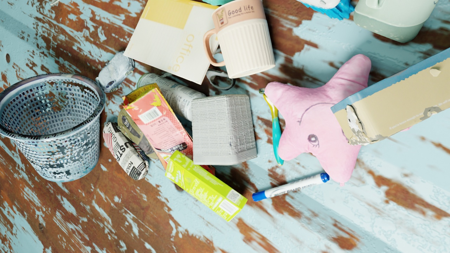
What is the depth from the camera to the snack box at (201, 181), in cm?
59.8
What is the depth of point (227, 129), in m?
0.52
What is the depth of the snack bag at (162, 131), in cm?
62.2
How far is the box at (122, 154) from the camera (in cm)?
75.8
